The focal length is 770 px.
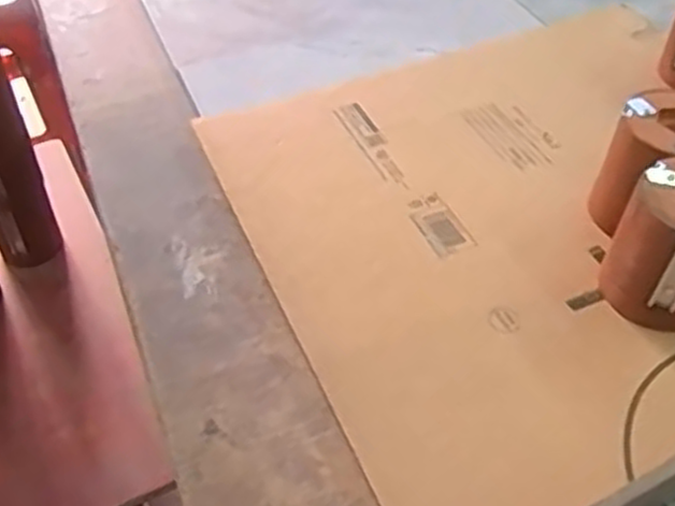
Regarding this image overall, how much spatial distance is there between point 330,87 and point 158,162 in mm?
192

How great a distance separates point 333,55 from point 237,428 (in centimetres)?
43.7

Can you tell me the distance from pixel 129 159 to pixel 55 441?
30.4 centimetres

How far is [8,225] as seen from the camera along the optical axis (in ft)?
2.940

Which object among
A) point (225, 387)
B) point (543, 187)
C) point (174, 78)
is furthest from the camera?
point (174, 78)

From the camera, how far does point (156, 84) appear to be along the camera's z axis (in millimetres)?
800

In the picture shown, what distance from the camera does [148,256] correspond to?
64.7 cm

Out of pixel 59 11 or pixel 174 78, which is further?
pixel 59 11

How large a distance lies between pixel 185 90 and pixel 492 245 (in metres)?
0.357

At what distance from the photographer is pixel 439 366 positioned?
22.30 inches

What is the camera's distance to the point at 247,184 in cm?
67.3

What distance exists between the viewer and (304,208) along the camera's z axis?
0.655 metres

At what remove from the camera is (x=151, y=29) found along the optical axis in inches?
33.58

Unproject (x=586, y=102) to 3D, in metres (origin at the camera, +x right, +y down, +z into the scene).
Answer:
(0.237, -0.145, 0.762)

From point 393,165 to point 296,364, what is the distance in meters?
0.219

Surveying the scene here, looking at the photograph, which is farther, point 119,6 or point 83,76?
point 119,6

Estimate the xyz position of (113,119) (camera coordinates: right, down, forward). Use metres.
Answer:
(-0.230, -0.137, 0.764)

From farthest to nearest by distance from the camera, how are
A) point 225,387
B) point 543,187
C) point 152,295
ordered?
point 543,187 > point 152,295 > point 225,387

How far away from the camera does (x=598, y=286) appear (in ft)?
2.007

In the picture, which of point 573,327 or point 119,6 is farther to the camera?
point 119,6

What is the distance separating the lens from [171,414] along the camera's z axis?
1.786ft

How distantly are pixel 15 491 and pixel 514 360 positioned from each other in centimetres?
49.8

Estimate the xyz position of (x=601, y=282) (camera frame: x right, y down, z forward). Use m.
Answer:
(0.199, 0.021, 0.611)
